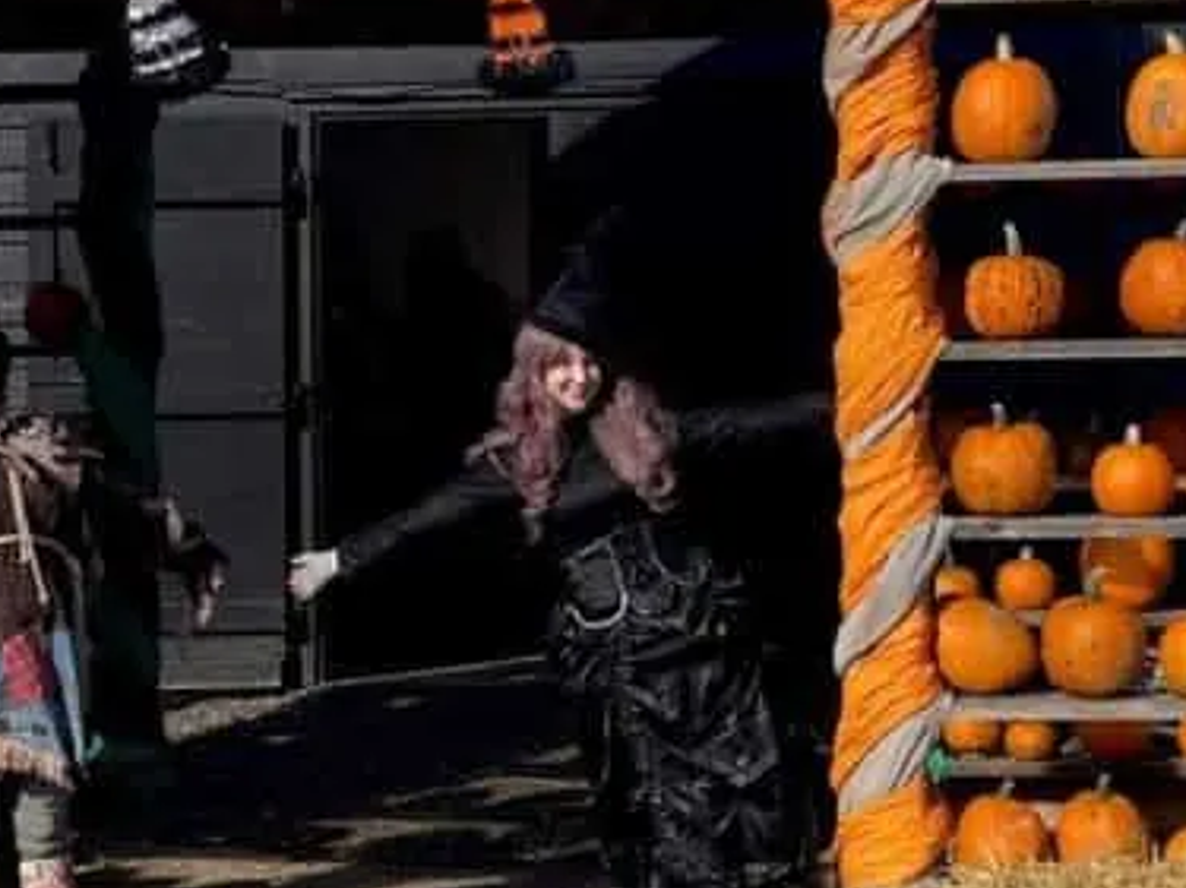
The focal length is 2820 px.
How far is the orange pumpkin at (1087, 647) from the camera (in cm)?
767.2
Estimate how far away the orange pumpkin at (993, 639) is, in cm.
766.8
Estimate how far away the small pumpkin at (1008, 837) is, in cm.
748.0
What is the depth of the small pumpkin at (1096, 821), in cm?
753.5
